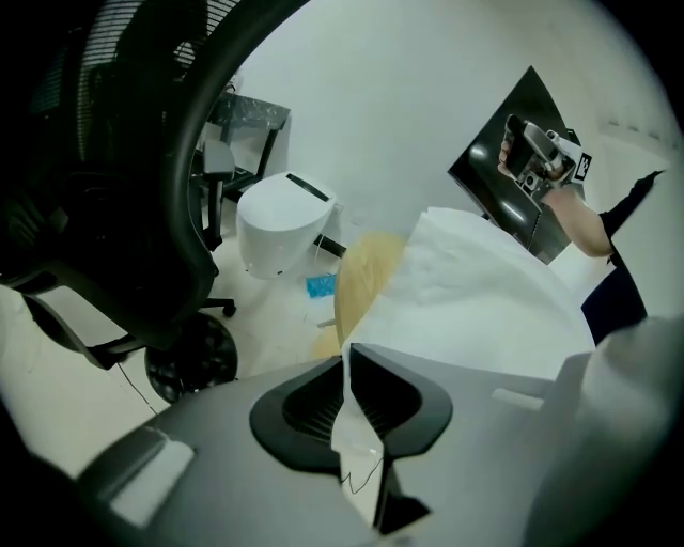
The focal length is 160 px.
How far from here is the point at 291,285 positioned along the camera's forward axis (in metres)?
1.008

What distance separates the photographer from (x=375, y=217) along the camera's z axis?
3.856 ft

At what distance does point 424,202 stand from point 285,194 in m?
0.926

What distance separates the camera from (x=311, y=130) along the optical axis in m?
0.830

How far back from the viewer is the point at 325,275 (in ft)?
3.988

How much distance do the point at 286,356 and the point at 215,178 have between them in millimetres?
799

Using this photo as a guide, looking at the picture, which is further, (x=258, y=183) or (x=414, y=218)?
(x=414, y=218)

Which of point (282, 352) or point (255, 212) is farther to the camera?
point (282, 352)

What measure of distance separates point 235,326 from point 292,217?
607mm

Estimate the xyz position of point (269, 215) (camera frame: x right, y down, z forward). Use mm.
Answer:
(-319, -231, 644)

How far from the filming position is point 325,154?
0.926 meters

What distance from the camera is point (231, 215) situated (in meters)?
1.062

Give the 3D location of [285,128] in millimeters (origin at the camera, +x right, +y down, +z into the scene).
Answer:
(-378, -920, 827)

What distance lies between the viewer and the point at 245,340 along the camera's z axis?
2.232ft

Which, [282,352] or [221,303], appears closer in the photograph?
[221,303]

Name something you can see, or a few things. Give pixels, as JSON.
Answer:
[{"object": "cloth", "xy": [482, 305]}]

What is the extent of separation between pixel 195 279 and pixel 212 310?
0.568 meters

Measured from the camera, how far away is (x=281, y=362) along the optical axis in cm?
70.6
